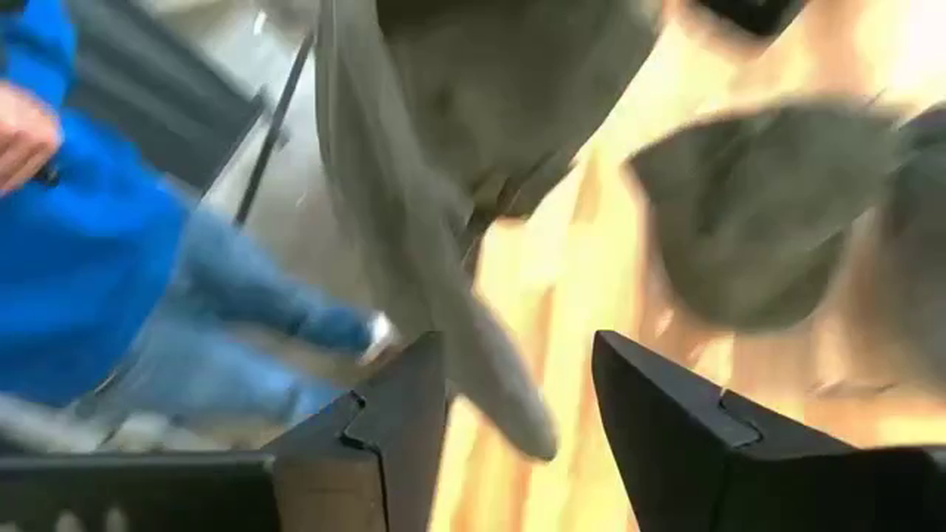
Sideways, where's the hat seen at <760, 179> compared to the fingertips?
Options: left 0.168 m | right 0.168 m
right 0.168 m
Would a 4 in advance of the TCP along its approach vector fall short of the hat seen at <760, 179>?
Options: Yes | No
Yes
